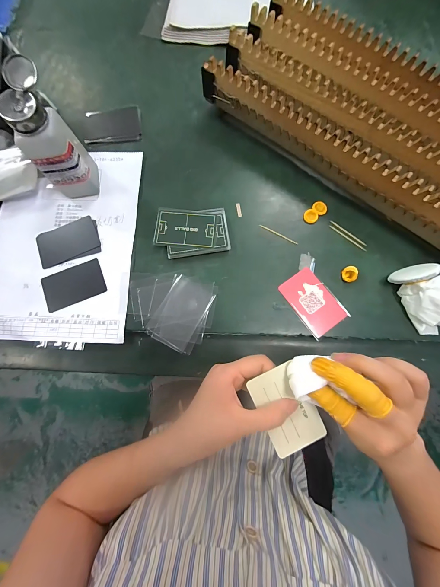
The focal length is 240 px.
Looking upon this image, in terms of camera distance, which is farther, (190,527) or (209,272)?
(209,272)

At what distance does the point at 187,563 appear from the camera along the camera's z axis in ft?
0.613

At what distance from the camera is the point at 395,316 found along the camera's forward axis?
328mm

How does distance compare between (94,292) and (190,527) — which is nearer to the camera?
(190,527)

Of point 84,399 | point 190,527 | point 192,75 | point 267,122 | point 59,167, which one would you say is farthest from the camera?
point 84,399

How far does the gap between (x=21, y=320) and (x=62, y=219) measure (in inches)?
6.03

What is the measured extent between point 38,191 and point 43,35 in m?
0.322

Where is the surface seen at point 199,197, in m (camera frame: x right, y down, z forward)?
(-0.030, -0.146, 0.367)

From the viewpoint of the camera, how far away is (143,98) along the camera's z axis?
40.7 centimetres

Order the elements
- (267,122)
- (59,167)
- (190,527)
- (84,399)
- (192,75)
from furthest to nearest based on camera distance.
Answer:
1. (84,399)
2. (192,75)
3. (267,122)
4. (59,167)
5. (190,527)

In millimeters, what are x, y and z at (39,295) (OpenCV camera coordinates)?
(-248, 3, 333)

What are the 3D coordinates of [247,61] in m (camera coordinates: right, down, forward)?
(0.040, -0.334, 0.349)

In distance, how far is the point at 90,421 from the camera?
1.036 m

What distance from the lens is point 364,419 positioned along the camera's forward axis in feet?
0.659

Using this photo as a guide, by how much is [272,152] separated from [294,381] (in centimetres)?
34.1

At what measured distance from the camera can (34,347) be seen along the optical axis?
0.324 meters

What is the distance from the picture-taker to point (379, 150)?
0.329 m

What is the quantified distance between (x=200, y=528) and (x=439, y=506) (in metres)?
0.257

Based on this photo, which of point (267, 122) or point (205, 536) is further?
point (267, 122)

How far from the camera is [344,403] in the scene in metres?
0.209

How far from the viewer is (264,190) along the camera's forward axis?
0.370 m

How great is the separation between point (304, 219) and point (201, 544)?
0.379m

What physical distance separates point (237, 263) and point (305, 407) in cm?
19.6
